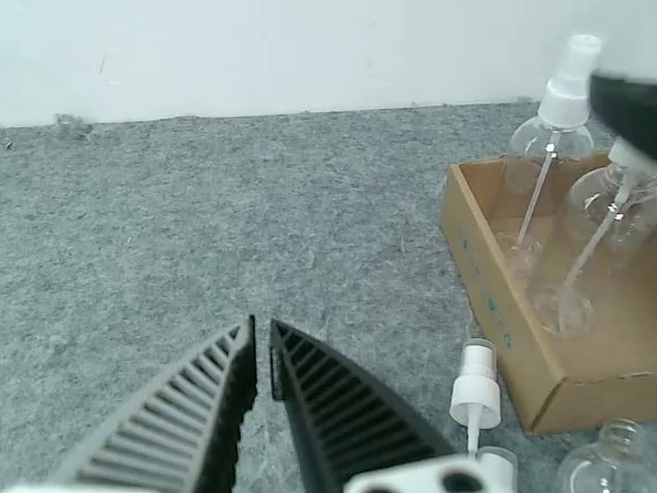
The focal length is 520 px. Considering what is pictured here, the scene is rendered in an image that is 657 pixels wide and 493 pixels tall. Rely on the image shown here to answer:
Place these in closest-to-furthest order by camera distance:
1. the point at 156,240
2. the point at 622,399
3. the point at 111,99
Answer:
the point at 622,399 → the point at 156,240 → the point at 111,99

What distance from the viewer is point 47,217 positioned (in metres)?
0.390

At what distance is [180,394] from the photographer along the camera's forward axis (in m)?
0.096

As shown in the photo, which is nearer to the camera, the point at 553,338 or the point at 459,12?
the point at 553,338

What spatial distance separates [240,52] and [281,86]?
0.170ft

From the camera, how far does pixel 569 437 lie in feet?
0.850

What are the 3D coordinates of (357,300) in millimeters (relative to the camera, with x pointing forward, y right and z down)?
(323, 18, 34)

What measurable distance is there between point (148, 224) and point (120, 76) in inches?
8.42

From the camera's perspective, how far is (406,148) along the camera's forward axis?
1.487 feet

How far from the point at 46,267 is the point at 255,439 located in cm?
20.1

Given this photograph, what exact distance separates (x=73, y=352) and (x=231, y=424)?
240 millimetres

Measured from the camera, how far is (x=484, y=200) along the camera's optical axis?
366 millimetres

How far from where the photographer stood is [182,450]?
0.083 metres

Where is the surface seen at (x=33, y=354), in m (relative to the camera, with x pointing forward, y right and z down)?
(0.301, -0.173, 0.064)

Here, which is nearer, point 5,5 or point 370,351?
point 370,351

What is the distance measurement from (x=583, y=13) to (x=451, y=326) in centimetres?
35.6

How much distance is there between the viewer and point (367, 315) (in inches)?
12.39

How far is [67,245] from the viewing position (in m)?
0.364

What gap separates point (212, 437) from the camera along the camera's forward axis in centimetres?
8.7

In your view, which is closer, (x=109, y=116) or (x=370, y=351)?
(x=370, y=351)

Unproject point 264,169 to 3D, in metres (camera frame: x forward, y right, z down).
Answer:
(0.425, -0.053, -0.064)

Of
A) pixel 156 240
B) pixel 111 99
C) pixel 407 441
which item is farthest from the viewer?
pixel 111 99

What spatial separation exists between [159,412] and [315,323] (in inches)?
8.75
